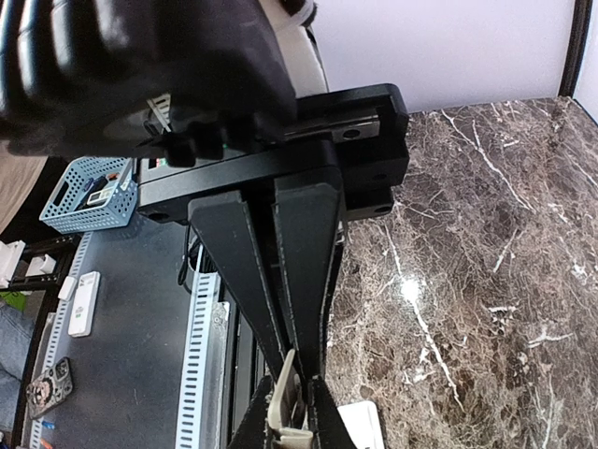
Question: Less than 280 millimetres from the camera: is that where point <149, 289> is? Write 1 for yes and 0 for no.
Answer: 0

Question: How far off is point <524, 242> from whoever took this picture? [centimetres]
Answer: About 37.5 centimetres

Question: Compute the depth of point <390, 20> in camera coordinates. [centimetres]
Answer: About 48.5 centimetres

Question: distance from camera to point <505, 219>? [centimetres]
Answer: About 40.6 centimetres

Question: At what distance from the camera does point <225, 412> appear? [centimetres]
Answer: About 36.4 centimetres

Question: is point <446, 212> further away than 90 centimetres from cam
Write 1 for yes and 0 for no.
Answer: 0

